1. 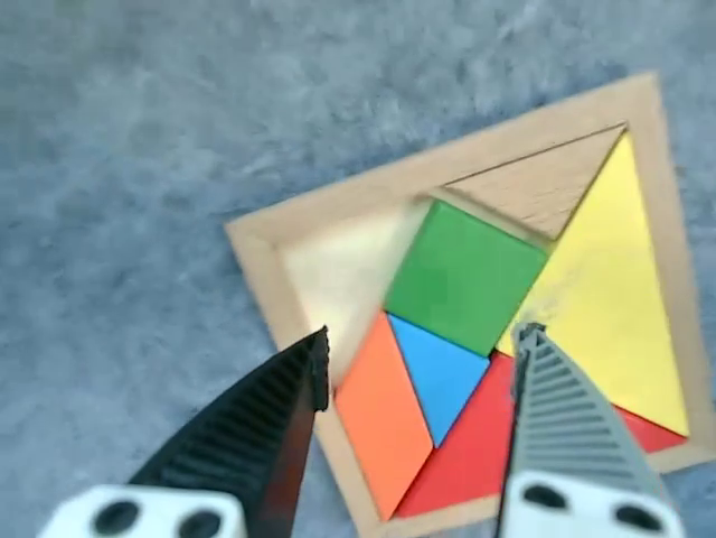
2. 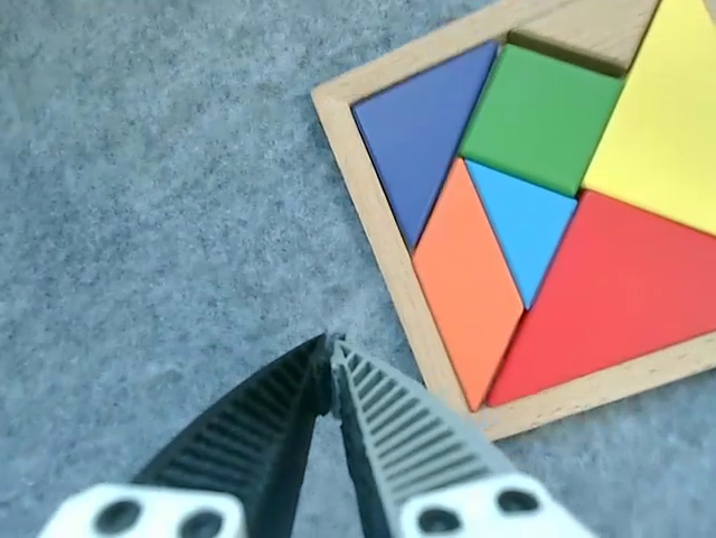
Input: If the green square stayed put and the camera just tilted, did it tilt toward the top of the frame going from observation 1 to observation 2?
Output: no
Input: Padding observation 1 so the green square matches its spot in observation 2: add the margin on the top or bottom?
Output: bottom
